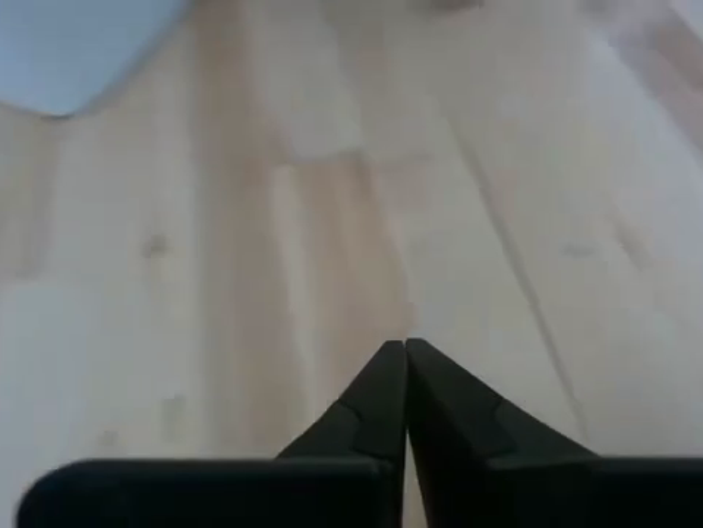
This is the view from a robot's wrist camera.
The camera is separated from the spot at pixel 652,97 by 22 cm.
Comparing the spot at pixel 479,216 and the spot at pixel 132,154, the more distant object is the spot at pixel 132,154.
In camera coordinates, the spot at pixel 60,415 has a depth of 19 cm.
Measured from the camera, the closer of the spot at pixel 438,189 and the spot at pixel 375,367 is the spot at pixel 375,367.
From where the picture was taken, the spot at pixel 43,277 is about 22 cm away.
